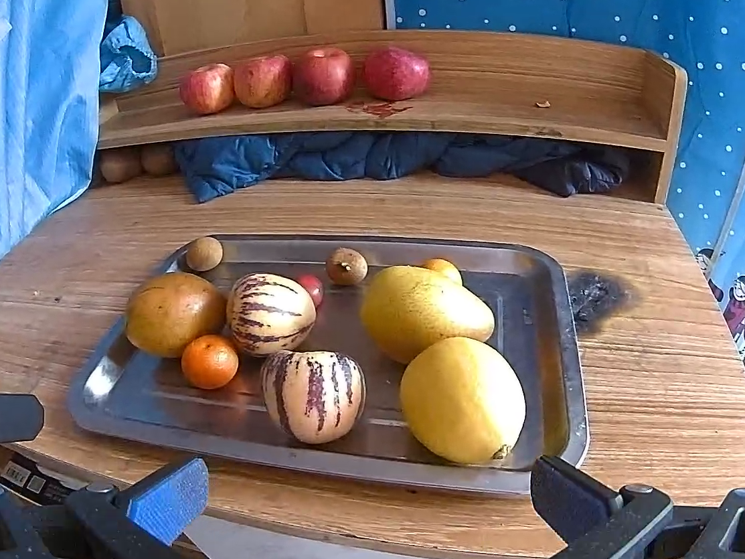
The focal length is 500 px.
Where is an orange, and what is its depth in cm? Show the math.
Location: (209, 361)
Edges: (198, 338), (222, 386)
Size in pixels = √((222 - 198)² + (386 - 338)²) = 54 px
Real size ≈ 3.1 cm
Distance = focal length · real size / size in pixels = 500 · 3.1 / 54 = 28.7 cm
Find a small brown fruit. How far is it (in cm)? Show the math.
Location: (347, 268)
Edges: (326, 266), (367, 266)
Size in pixels = 367 - 326 = 41 px
Real size ≈ 2.9 cm
Distance = focal length · real size / size in pixels = 500 · 2.9 / 41 = 35.4 cm
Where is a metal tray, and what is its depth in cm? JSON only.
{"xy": [134, 395], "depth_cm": 29.4}
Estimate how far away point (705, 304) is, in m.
0.309
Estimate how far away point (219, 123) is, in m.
0.482
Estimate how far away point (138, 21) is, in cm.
51.4
